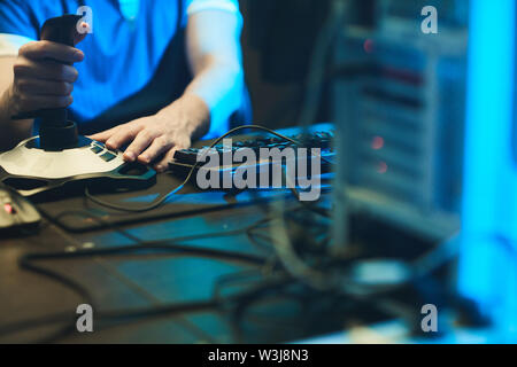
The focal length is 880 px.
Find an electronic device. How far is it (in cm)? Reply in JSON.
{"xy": [261, 163], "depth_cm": 140.2}
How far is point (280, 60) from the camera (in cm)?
113.8
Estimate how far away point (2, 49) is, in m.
1.904
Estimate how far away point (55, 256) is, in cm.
114.1
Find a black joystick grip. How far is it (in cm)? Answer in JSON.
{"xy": [56, 117], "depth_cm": 139.7}
